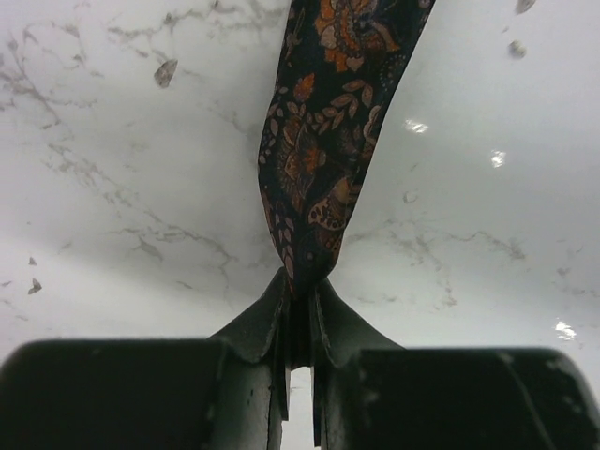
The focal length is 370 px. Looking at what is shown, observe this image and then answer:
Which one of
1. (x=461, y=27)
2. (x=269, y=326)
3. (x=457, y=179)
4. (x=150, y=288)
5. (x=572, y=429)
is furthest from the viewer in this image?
(x=150, y=288)

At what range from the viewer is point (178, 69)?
0.12 metres

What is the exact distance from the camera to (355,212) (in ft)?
0.45

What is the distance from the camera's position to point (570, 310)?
0.476 ft

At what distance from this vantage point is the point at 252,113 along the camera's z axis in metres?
0.12

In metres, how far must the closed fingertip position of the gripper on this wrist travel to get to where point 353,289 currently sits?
0.02

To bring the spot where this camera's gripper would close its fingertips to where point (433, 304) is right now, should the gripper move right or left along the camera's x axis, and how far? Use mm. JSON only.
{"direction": "right", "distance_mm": 55}

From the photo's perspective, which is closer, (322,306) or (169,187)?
(322,306)

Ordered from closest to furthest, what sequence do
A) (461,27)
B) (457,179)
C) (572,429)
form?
1. (572,429)
2. (461,27)
3. (457,179)

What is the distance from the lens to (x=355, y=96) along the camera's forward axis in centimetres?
9.8

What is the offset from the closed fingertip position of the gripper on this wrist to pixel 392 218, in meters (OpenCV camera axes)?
(0.034, -0.021, -0.013)

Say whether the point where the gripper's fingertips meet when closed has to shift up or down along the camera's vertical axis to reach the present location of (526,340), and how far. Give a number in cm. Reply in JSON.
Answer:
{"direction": "down", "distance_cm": 3.0}

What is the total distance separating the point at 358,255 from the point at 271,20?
0.09 m

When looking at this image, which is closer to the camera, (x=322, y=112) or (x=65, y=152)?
(x=322, y=112)

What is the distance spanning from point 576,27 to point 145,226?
16.0 cm

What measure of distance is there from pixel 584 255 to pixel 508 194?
0.129ft

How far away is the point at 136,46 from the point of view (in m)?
0.12

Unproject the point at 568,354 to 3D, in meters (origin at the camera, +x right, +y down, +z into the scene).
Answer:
(0.112, 0.055, 0.155)

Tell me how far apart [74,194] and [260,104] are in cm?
8.7

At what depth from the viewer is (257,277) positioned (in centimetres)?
15.6

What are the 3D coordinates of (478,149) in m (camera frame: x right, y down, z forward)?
(0.057, -0.025, 0.121)

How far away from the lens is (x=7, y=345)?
7.80 inches

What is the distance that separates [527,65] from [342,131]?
0.06m

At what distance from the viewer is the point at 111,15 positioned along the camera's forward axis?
0.12 metres

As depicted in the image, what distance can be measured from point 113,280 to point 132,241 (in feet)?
0.09

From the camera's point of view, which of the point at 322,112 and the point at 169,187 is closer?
the point at 322,112

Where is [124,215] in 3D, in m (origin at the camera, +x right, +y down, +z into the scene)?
(-0.074, -0.005, 0.150)
